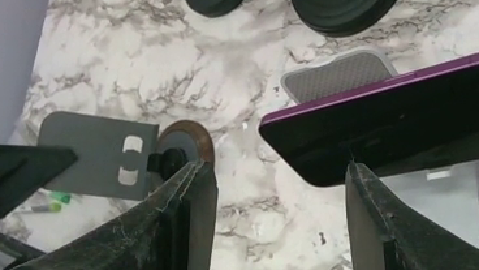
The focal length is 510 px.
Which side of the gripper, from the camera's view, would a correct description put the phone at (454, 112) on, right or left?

Right.

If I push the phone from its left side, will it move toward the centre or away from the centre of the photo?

Away from the centre.

